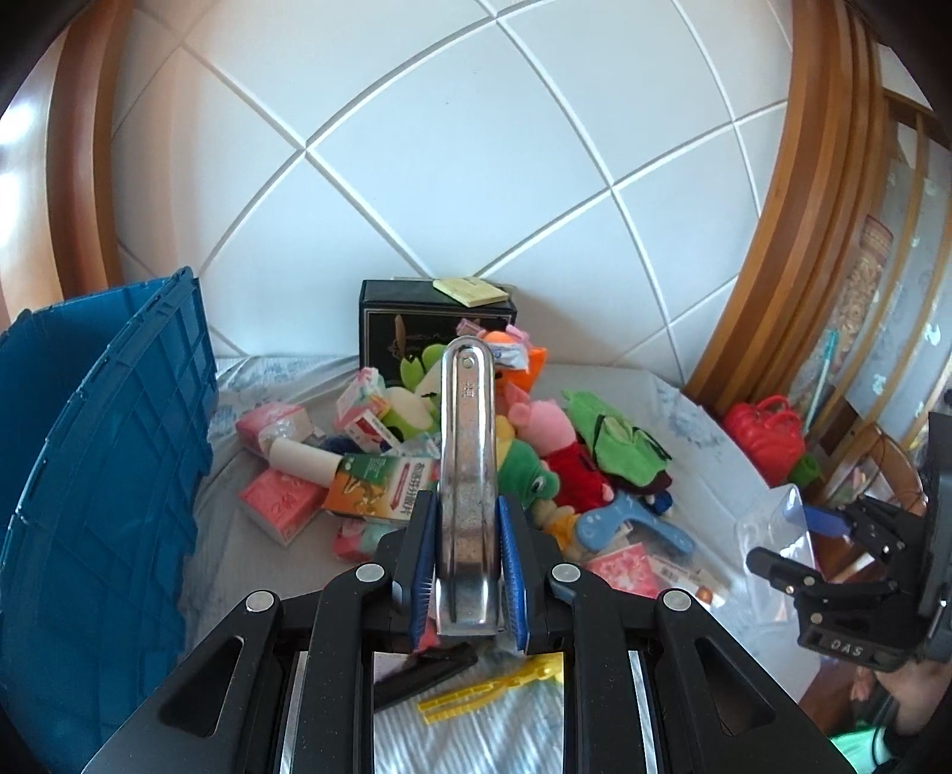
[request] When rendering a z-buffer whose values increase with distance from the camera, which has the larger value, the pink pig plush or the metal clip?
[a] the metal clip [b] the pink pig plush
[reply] [b]
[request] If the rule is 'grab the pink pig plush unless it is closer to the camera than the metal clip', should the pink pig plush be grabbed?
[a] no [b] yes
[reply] [b]
